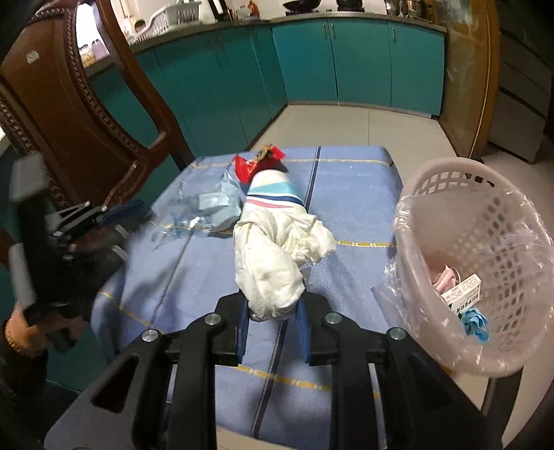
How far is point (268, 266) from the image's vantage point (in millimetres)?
105

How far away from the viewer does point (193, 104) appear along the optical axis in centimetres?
73.3

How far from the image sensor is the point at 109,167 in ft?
0.849

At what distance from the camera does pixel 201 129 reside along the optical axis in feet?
2.696

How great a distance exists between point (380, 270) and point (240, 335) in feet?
0.575

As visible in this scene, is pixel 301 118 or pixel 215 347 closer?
pixel 215 347

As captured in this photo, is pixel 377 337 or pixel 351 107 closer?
pixel 377 337

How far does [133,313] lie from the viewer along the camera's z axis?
23.0 centimetres

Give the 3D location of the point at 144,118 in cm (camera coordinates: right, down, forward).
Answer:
(-41.8, -34.4, 53.3)

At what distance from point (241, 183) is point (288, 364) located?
24.9 centimetres

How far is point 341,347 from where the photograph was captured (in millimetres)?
60

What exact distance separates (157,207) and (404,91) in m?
1.681

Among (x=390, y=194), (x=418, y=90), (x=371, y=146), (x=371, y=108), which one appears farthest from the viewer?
(x=371, y=108)

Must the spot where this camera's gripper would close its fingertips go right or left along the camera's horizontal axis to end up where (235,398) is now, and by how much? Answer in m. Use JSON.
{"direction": "left", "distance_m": 0.037}

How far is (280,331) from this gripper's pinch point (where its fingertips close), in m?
0.088

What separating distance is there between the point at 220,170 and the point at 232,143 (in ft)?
2.467

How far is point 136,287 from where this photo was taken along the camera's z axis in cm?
25.7

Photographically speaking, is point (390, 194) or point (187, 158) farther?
point (187, 158)

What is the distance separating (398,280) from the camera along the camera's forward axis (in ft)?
0.534

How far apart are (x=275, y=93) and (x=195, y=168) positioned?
49.62 inches

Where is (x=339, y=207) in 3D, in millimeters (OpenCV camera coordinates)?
(83, -22, 265)

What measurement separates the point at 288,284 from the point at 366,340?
0.151 ft

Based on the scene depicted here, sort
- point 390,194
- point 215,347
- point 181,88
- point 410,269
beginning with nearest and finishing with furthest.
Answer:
point 215,347 < point 410,269 < point 390,194 < point 181,88

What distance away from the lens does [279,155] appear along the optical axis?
1.030ft

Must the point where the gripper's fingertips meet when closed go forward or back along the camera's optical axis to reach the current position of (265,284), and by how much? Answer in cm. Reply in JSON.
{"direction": "back", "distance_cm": 2.7}

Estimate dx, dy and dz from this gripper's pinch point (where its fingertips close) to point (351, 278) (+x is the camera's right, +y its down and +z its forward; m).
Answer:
(0.077, 0.018, 0.073)

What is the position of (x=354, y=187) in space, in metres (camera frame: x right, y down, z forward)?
(0.112, -0.053, 0.282)
